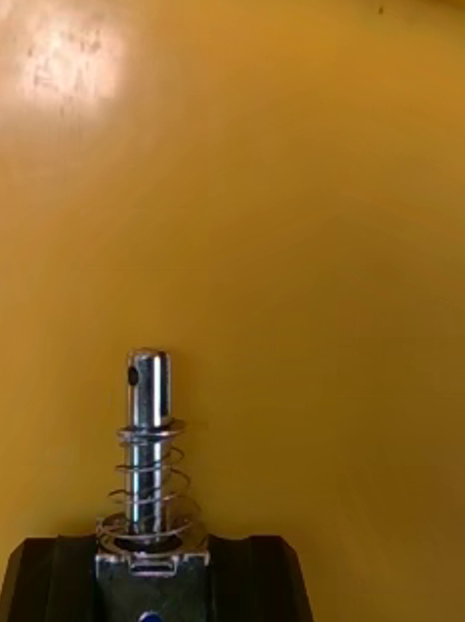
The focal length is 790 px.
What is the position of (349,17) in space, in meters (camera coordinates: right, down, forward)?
(0.016, -0.040, 0.106)

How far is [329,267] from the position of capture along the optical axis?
111 millimetres

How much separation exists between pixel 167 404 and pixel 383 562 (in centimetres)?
3.7

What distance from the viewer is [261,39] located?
106 millimetres

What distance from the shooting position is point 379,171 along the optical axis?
0.11 meters

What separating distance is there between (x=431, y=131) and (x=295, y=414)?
4.3cm

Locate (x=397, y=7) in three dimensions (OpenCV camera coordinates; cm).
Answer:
(2.3, -4.2, 10.6)

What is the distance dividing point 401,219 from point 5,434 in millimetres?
62

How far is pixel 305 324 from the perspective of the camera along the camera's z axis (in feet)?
0.37

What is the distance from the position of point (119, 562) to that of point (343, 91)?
0.221 feet

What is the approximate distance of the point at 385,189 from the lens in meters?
0.11

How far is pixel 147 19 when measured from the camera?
10.4 cm

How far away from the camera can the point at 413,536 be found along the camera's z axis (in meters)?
0.12

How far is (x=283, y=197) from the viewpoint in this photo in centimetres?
10.9

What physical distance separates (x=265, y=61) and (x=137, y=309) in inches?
1.52

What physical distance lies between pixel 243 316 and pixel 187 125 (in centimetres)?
2.7

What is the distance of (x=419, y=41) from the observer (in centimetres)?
10.8

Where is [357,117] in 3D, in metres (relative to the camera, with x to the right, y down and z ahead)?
(0.017, -0.027, 0.108)
